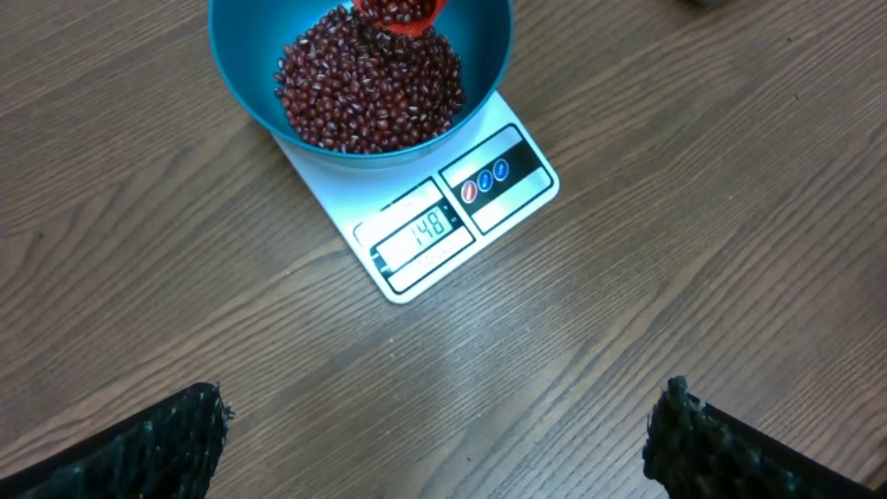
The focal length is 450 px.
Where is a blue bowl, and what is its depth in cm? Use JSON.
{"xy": [254, 25], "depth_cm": 27.4}
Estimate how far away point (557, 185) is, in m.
0.331
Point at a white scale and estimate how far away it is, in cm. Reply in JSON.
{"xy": [420, 212], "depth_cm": 31.5}
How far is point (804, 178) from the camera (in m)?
0.363
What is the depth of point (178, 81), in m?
0.340
